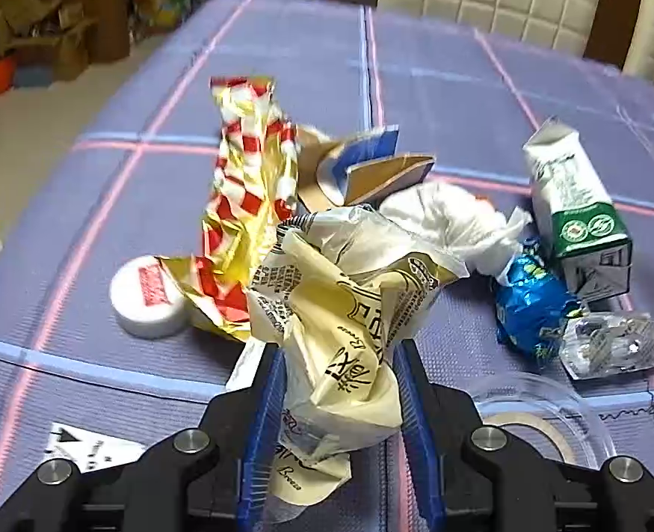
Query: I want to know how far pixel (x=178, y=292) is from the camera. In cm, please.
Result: 19.6 cm
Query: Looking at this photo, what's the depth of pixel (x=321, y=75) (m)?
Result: 0.381 m
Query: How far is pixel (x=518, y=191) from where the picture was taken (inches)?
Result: 11.8 in
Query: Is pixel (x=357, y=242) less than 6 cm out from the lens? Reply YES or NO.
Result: NO
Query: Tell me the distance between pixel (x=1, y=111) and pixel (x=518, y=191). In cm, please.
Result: 225.5 cm
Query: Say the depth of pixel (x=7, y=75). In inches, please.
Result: 68.3 in
